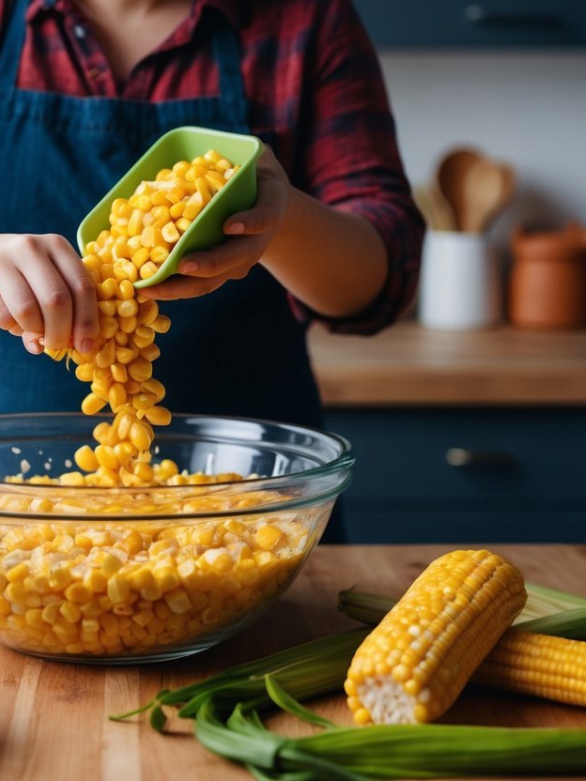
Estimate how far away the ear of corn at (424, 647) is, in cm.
85.7
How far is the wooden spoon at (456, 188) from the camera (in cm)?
296.3
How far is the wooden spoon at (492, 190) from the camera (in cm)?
293.2
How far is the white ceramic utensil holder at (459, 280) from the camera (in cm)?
286.7
